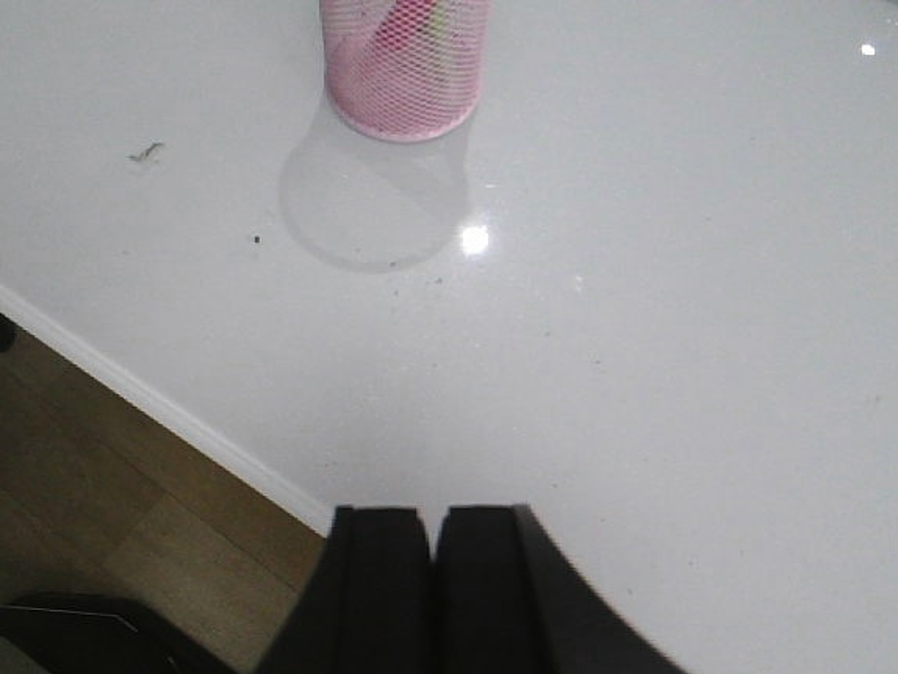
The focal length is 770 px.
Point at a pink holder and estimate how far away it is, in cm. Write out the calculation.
Position in the image: (402, 58)
Edges: (326, 71), (479, 71)
Size in the image = 479 - 326 = 153 px
Real size: about 7.4 cm
Distance = focal length * real size / size in the image = 770 * 7.4 / 153 = 37.2 cm
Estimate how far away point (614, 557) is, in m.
0.308
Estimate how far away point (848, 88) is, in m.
0.415
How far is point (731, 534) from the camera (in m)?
0.314
